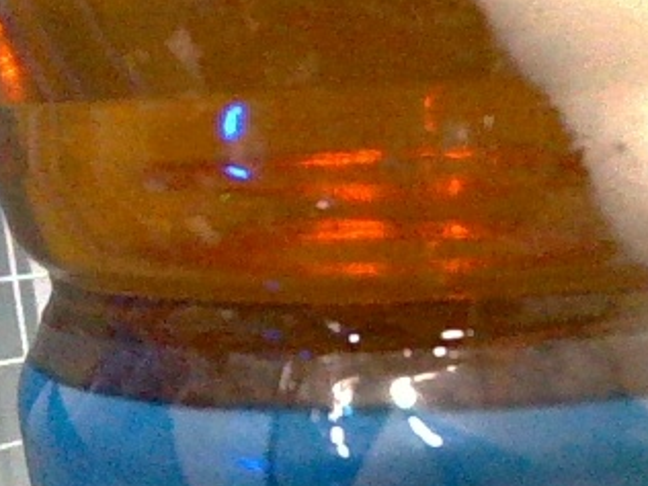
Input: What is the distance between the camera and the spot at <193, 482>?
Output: About 6.8 cm
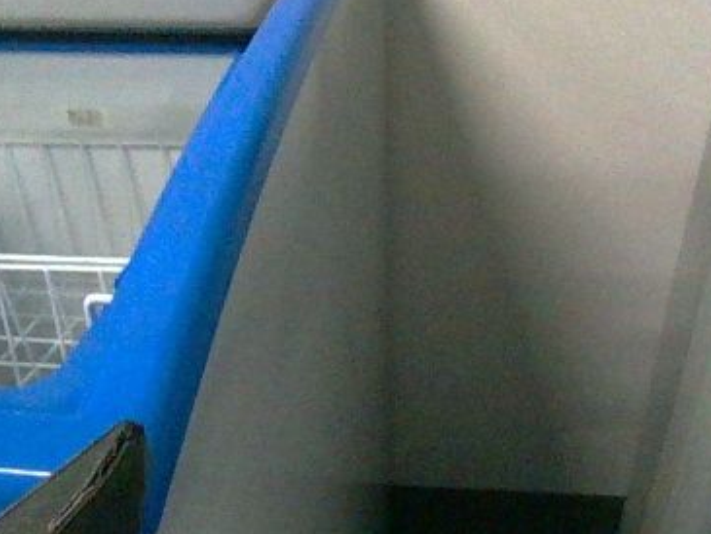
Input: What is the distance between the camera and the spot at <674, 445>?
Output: About 73.0 cm
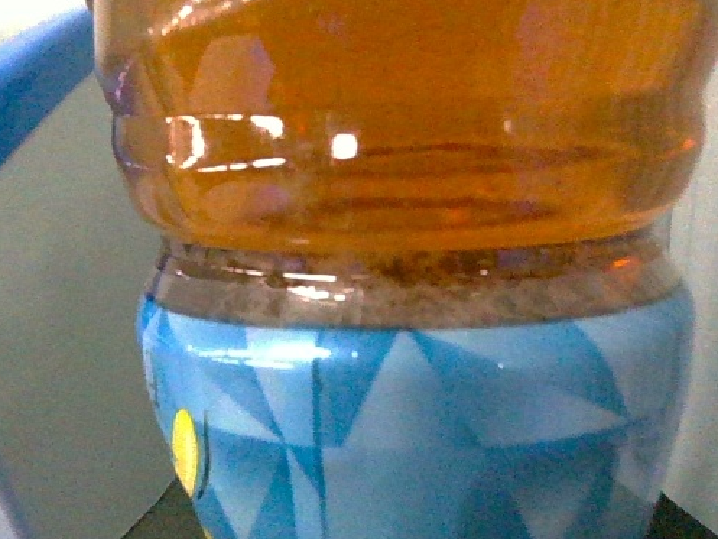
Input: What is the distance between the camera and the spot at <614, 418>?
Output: About 7.2 cm
